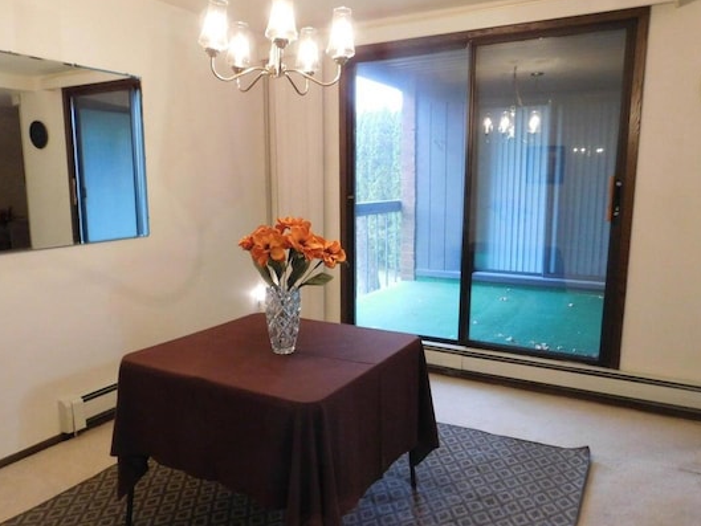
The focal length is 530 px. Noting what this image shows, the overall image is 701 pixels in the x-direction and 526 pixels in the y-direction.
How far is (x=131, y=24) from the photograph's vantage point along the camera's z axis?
3174 millimetres

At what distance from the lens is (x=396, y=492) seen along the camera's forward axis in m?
2.41

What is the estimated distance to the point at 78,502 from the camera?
2264 mm

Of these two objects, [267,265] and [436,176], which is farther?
[436,176]

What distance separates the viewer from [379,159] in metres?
4.46

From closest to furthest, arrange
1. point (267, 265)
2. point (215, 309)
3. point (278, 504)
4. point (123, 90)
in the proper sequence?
point (278, 504) → point (267, 265) → point (123, 90) → point (215, 309)

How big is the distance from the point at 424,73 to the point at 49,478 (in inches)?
145

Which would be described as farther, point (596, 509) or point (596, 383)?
point (596, 383)

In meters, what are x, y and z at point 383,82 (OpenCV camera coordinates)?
(0.26, -1.45, 4.40)

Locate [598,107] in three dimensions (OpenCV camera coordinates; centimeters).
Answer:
(156, -97, 349)

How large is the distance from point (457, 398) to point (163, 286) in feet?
6.81

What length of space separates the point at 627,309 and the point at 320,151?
2.39 meters

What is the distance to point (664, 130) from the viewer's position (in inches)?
128

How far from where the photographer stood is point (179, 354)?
205 cm

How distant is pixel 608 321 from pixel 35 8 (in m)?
3.72

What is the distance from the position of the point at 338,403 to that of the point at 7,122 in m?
2.15

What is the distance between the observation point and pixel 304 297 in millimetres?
4338

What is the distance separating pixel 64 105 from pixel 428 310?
3.15 metres

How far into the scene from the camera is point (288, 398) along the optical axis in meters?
1.65

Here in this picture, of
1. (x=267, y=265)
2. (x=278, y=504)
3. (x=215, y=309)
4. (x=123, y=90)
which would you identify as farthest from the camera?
(x=215, y=309)

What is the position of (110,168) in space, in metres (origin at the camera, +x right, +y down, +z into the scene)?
(-1.41, -0.55, 3.09)

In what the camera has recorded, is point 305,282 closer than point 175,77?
Yes

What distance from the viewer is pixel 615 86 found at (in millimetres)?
3417
